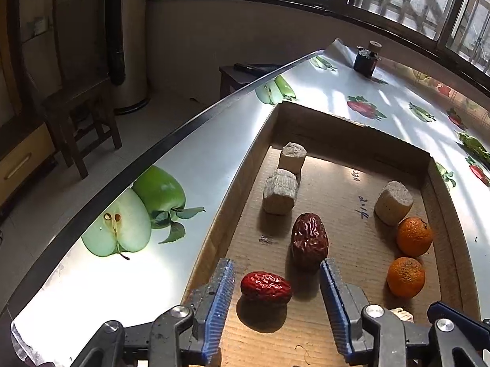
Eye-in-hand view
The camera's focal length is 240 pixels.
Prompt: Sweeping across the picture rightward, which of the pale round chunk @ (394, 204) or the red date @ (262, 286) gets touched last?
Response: the pale round chunk

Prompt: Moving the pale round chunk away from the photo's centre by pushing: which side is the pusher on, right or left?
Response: left

